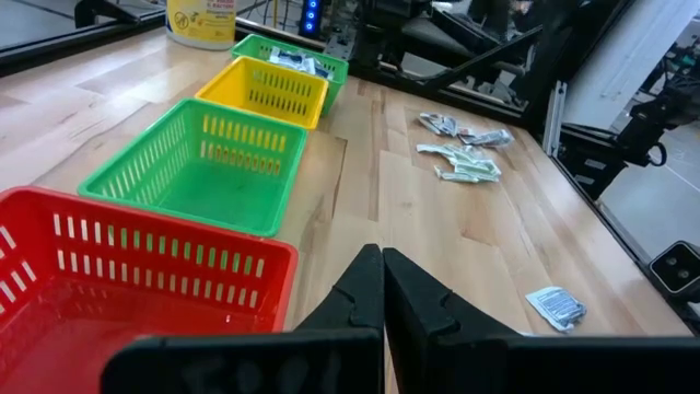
* **camera range to the red bin at column 132, row 273 (m):** 0.229
* **the surface at column 303, row 310-to-surface at column 138, row 41 depth gap (m):** 0.317
* **the surface at column 625, row 116 camera distance (m):** 0.750
* **dist the surface at column 625, row 116 to the red bin at column 132, row 273 (m):** 0.922
* **the surface at column 451, row 219 camera distance (m):** 0.437
* **lens-to-surface at column 553, row 189 distance (m):** 0.583
* **range to the surface at column 399, row 85 (m):** 0.763
